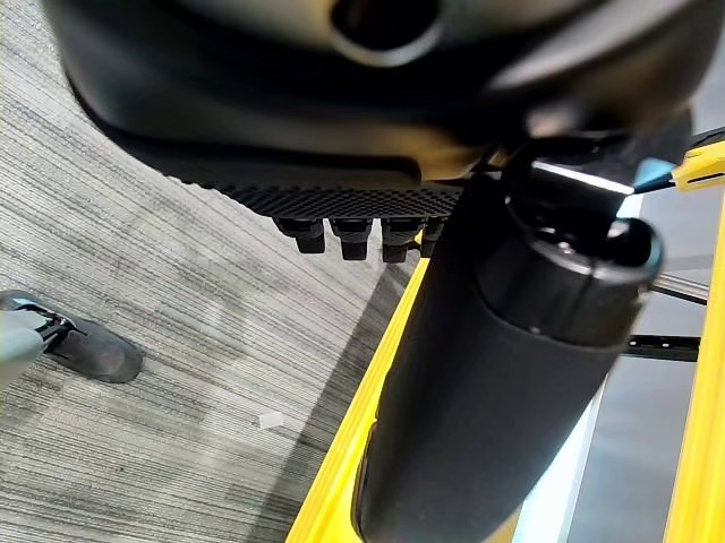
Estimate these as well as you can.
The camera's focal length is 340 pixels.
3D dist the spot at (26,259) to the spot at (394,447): 59.1 centimetres
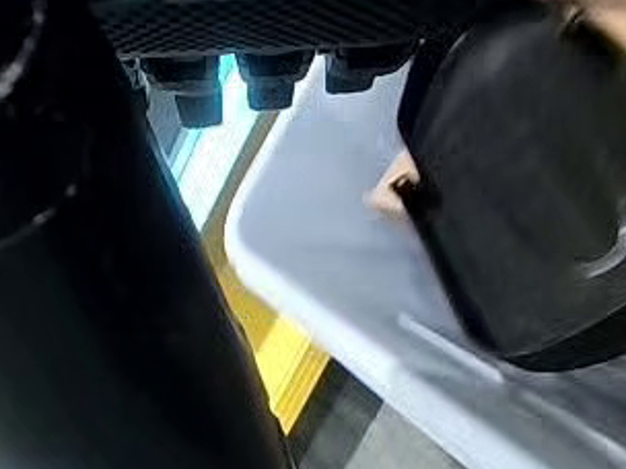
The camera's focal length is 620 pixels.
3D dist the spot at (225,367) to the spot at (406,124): 42.7 centimetres
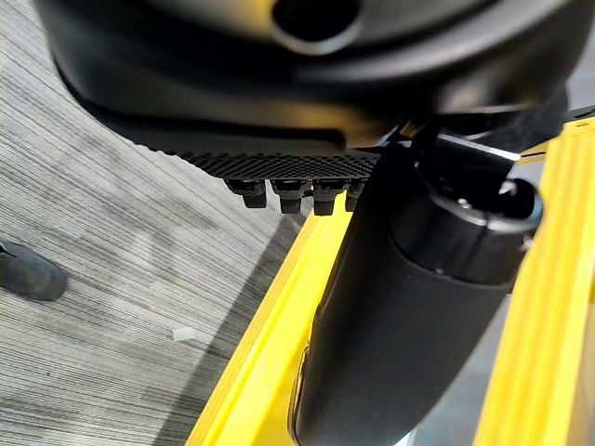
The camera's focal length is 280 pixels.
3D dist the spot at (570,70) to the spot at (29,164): 62.7 centimetres
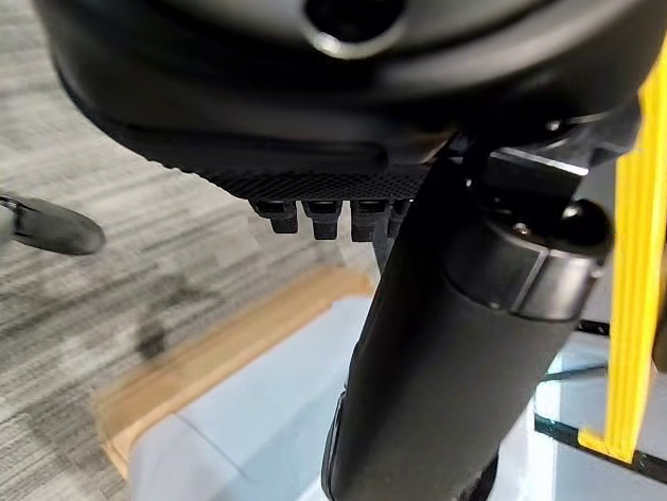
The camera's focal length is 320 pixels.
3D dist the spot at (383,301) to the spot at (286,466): 28.0 centimetres
